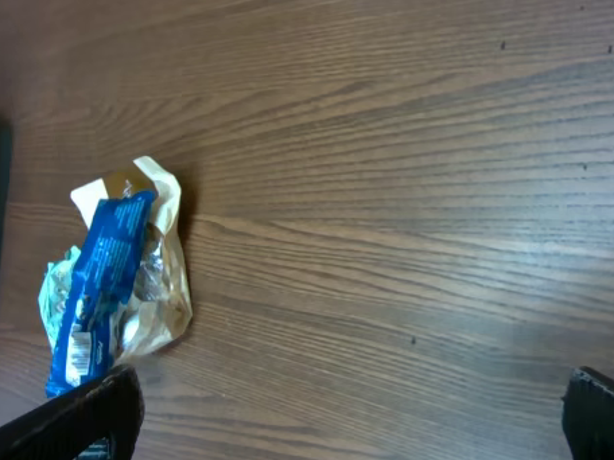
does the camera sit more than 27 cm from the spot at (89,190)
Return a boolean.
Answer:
True
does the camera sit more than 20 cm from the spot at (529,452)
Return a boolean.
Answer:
True
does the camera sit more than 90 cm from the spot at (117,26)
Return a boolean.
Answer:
False
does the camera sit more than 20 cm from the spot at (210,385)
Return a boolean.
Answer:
True
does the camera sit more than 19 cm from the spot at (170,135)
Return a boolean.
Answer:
True
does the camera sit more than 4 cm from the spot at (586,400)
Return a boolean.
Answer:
True
